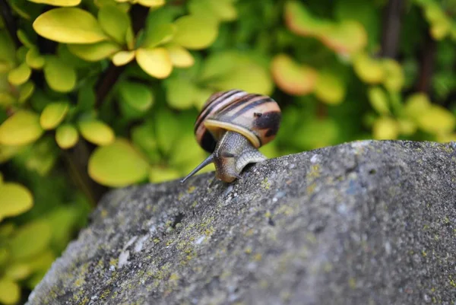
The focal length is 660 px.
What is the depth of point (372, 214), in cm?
18.9
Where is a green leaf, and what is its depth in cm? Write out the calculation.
Position in the image: (69, 26)
Opposite edges: (34, 21), (103, 32)
Span in pixels = √((103 − 34)² + (32 − 21)²) = 70 px
Real span ≈ 2.5 cm
Depth = focal length × real span / span in pixels = 660 × 2.5 / 70 = 23.6 cm
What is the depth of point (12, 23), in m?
0.255
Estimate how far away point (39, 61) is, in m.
0.245
